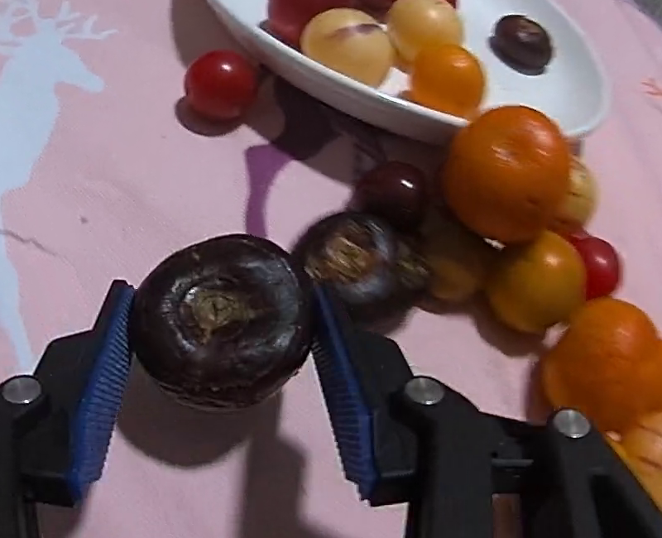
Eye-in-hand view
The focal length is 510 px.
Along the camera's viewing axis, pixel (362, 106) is 18.8 cm out.
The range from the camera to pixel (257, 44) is 18.3 cm.
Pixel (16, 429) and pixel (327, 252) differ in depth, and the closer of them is pixel (16, 429).
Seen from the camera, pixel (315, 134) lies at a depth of 21.2 cm.
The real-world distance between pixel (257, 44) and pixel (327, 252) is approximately 8.9 cm.
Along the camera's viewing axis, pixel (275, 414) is 14.6 cm out.
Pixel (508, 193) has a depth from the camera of 15.1 cm.
